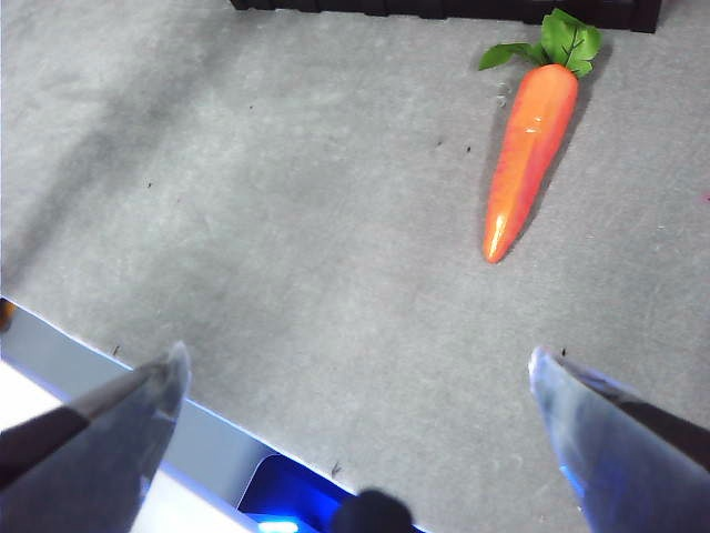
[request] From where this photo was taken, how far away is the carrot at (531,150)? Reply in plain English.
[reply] Along the camera's viewing axis, the carrot at (531,150) is 33.1 centimetres out.
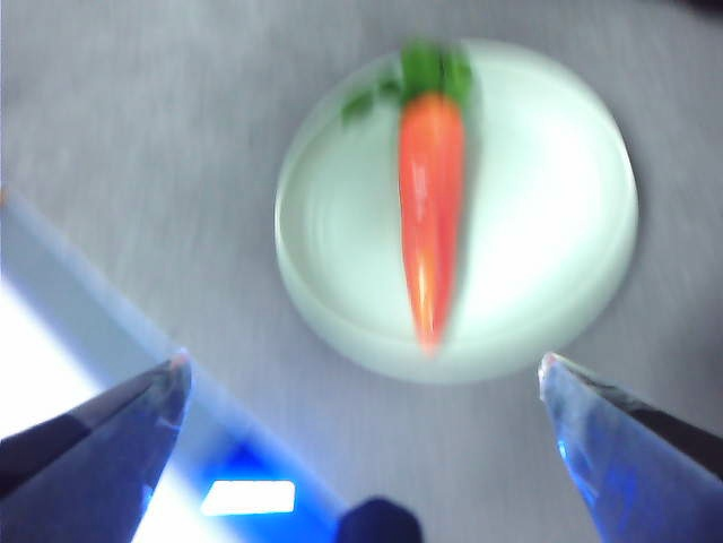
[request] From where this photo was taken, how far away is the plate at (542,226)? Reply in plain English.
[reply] Along the camera's viewing axis, the plate at (542,226) is 28.8 centimetres out.
